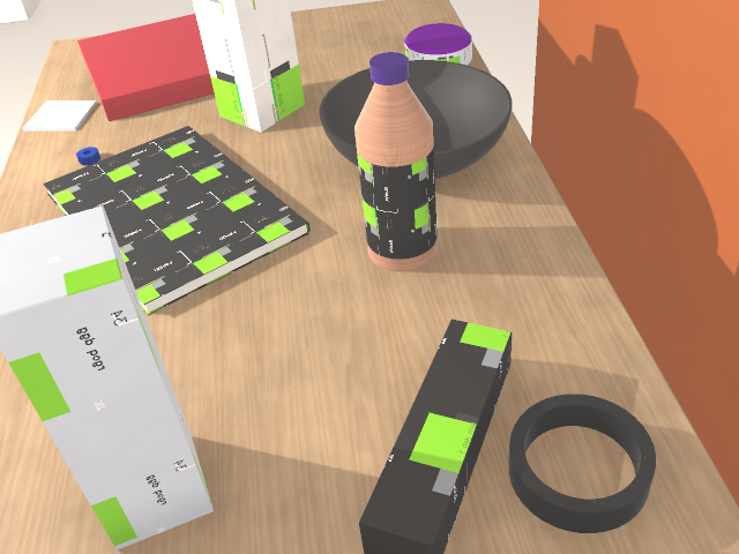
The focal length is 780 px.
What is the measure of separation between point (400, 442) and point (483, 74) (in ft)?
1.567

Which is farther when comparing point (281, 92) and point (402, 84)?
point (281, 92)

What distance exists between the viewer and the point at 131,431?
459 millimetres

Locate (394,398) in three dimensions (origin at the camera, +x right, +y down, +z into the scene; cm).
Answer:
(1.9, 9.2, 59.2)

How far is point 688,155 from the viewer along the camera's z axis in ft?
2.651

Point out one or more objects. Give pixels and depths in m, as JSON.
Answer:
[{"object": "box", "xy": [438, 444], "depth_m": 0.510}, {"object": "gear", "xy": [88, 156], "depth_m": 0.877}, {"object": "book", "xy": [180, 214], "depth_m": 0.774}, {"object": "tile", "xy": [60, 115], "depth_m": 0.966}]

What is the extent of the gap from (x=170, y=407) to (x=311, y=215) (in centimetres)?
35.1

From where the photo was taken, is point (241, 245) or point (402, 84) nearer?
point (402, 84)

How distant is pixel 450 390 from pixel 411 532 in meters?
0.112

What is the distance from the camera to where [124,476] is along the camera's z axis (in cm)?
47.9

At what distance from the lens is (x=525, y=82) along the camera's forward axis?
7.675 ft

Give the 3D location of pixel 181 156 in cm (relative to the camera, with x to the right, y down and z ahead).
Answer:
(-20.2, -13.0, 85.5)

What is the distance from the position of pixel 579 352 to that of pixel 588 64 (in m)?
0.579

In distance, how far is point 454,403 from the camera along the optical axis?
535mm

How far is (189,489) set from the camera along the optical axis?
51.0cm

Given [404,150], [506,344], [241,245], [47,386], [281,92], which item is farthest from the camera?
[281,92]

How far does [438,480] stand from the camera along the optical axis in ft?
1.606

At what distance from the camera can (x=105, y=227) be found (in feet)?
1.405
